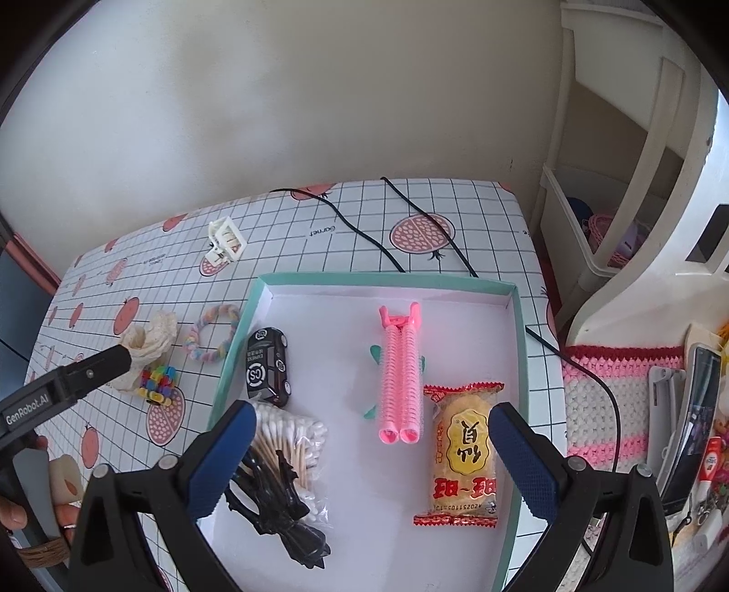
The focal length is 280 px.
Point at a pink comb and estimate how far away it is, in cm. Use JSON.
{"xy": [401, 401], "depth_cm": 15.8}
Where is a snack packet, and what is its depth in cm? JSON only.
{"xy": [464, 469], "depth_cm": 14.9}
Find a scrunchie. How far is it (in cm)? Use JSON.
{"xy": [193, 348], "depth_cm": 26.3}
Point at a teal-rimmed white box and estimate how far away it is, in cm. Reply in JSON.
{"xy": [436, 288], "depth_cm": 22.8}
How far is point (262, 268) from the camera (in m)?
0.300
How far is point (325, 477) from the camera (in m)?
0.183
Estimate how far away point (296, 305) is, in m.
0.259
